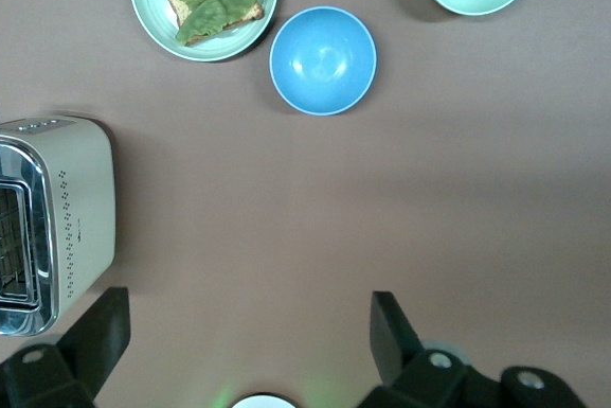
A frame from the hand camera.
<question>Which is closer: the green plate located at (x=154, y=11), the toaster located at (x=36, y=175)?</question>
<answer>The toaster</answer>
<question>For my lab report, what is the width of the blue bowl located at (x=323, y=53)?</question>
<answer>5.3 inches</answer>
<question>camera to the blue bowl located at (x=323, y=53) distance pls</question>
<answer>21.9 inches</answer>
